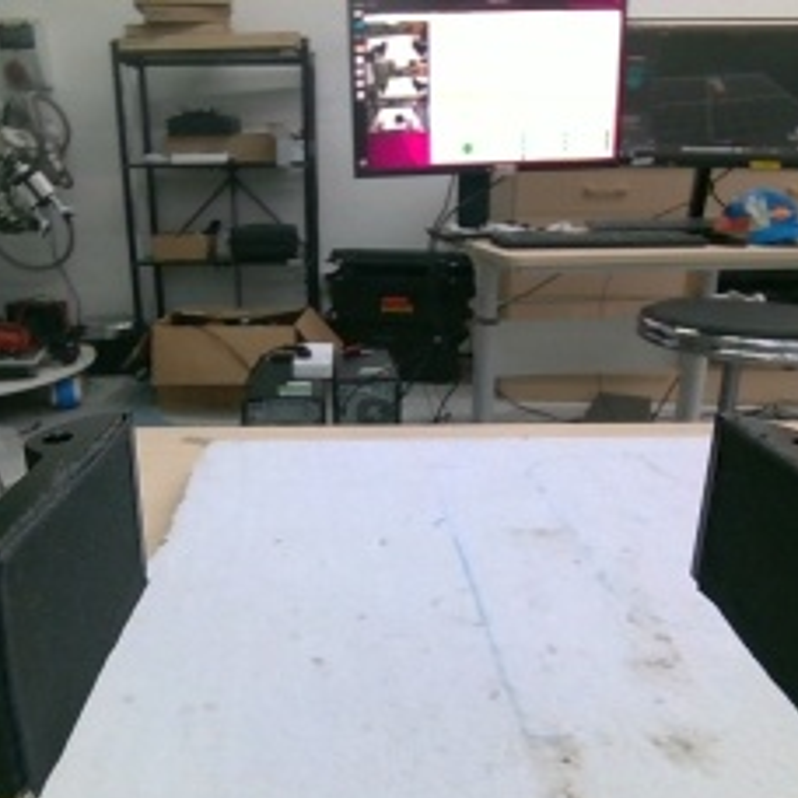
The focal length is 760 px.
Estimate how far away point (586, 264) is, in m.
1.480
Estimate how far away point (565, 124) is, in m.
1.758
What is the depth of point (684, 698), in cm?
23.9
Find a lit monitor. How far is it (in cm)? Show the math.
Location: (488, 85)
Endpoints: (351, 87), (621, 87)
Apparent span = 621 - 351 = 270 px
Physical span ≈ 62.8 cm
Depth = focal length * physical span / apparent span = 760 * 62.8 / 270 = 176.8 cm
